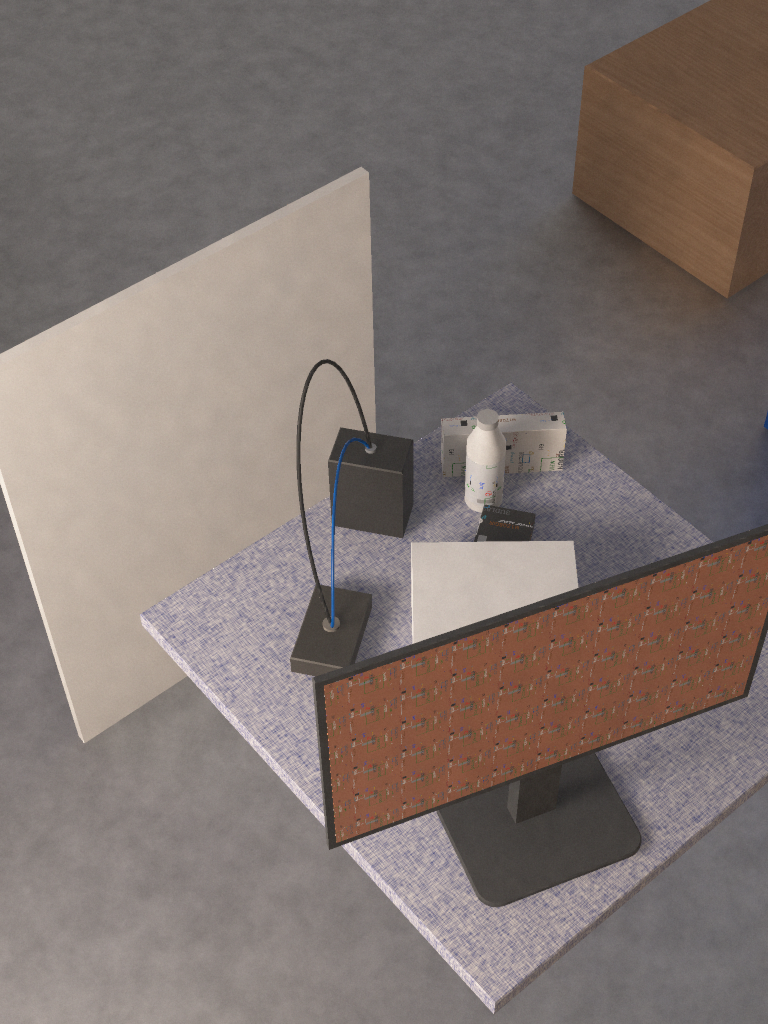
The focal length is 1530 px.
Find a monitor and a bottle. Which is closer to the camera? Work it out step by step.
Monitor: at (539, 715), depth ≈ 169.5 cm
Bottle: at (485, 462), depth ≈ 215.0 cm
Comparison: 169.5 < 215.0
Closer: monitor
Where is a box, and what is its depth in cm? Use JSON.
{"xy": [522, 438], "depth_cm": 222.4}
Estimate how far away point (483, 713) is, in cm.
164.4
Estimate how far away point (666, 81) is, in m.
3.592
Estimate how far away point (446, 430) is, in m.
2.215
